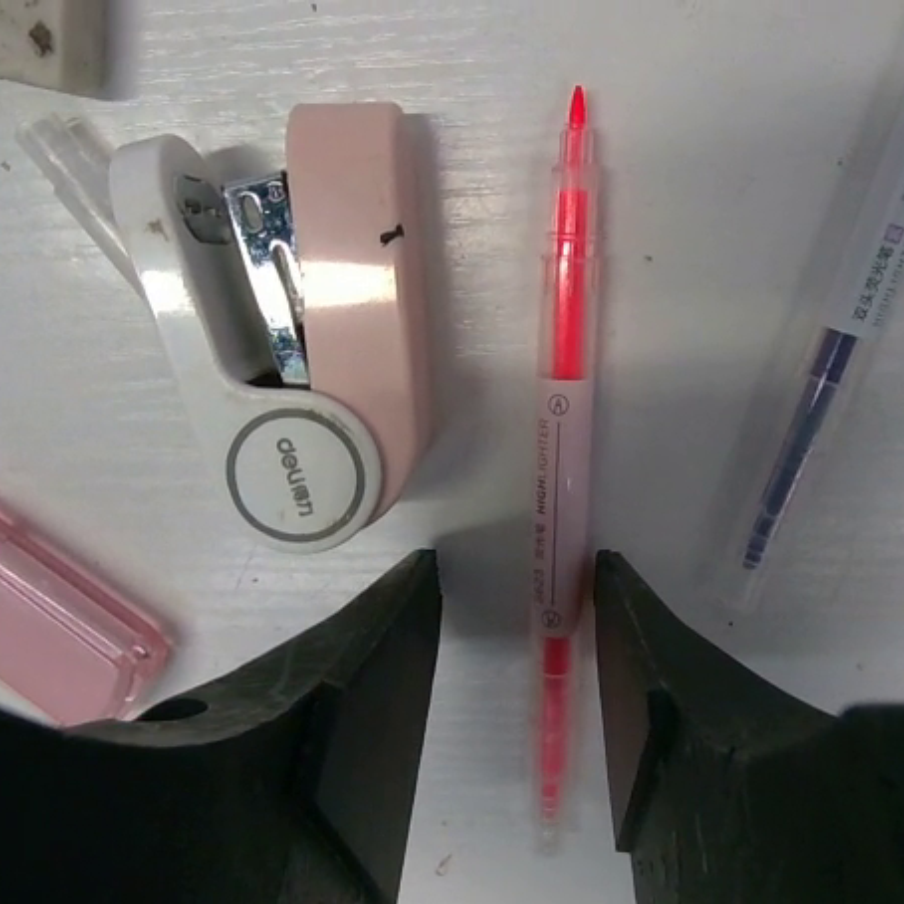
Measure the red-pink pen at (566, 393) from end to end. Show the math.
True size ~ 14.6 cm
Edges: (556, 835), (573, 93)
Apparent size = sqrt((573 - 556)**2 + (835 - 93)**2) = 742 px
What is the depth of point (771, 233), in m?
0.13
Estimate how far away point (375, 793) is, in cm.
9.7
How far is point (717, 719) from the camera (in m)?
0.07
